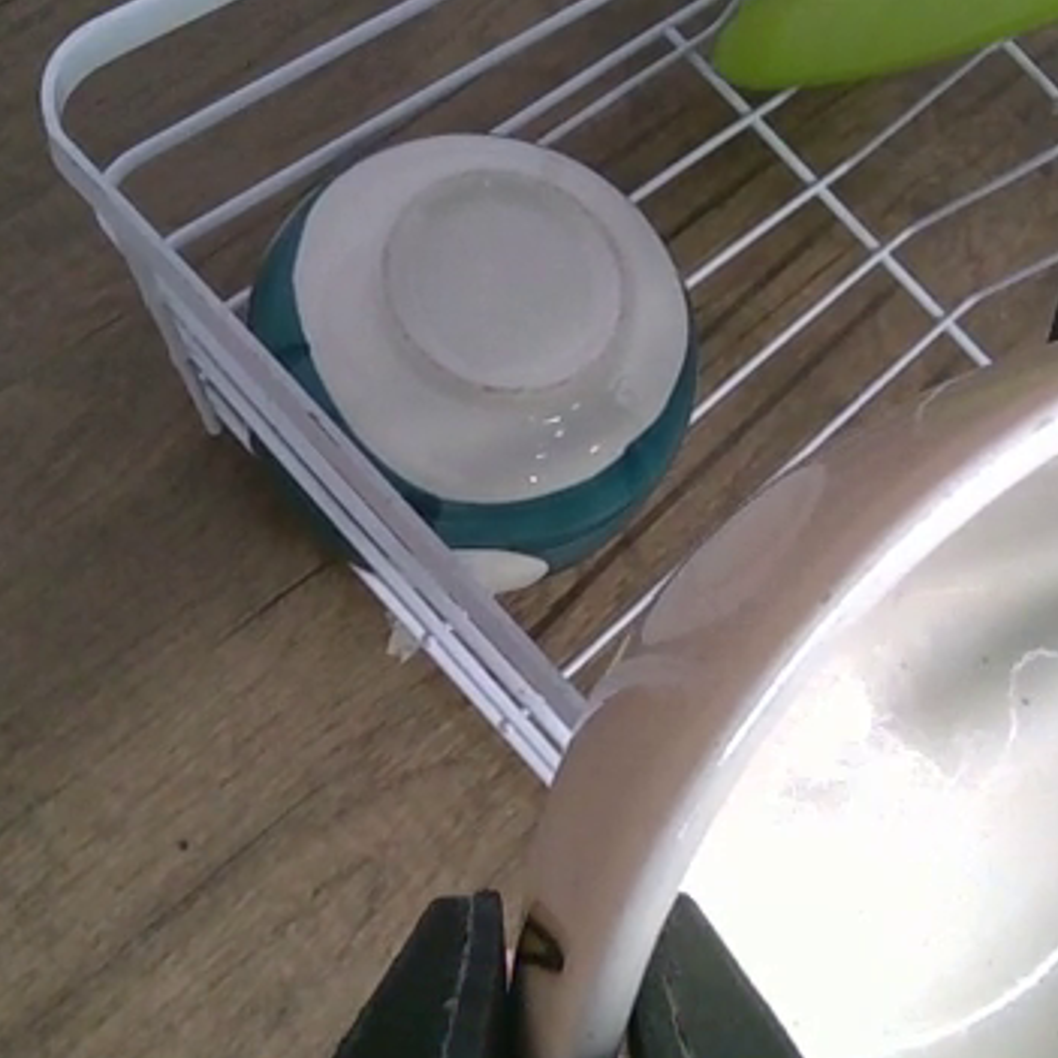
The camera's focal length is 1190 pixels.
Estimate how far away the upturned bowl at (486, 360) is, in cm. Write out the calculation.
Real span ≈ 10.2 cm
Edges: (353, 169), (649, 495)
Span in pixels = √((649 - 353)² + (495 - 169)²) = 440 px
Distance = focal length × real span / span in pixels = 1190 × 10.2 / 440 = 27.6 cm
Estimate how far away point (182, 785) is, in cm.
28.6
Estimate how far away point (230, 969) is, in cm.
27.5
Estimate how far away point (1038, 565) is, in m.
0.129
